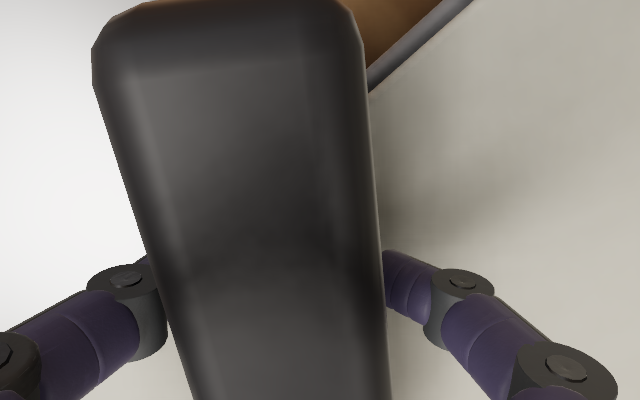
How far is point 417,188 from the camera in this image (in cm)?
14.3

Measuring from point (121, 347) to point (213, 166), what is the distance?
4.8cm

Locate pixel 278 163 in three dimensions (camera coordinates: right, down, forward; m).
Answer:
(-0.007, -0.006, 0.079)

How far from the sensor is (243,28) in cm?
7.1

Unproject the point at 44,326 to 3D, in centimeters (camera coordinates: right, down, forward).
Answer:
(-5.4, 2.5, 8.7)

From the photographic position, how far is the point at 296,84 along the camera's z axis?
0.241 feet

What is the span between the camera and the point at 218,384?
0.321 feet

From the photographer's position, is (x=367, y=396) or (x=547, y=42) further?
(x=547, y=42)

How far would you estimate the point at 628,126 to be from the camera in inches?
5.48

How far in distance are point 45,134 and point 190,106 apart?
0.098 meters

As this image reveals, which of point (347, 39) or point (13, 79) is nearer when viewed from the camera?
point (347, 39)

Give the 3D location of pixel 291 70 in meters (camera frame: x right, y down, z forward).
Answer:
(-0.005, -0.021, 0.073)

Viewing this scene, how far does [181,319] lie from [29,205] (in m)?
0.096

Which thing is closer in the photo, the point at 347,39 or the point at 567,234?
the point at 347,39

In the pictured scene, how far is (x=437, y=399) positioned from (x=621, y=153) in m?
0.108

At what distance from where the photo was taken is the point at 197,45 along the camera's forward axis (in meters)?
0.071

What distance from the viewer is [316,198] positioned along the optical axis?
8.1 cm

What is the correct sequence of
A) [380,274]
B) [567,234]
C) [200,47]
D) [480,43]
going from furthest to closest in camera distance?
[567,234] → [480,43] → [380,274] → [200,47]

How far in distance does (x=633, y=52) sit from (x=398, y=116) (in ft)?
0.234

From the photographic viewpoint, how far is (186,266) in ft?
0.282

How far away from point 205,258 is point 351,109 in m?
0.039

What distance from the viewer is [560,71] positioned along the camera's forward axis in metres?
0.133

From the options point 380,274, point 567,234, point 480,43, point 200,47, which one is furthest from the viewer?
point 567,234
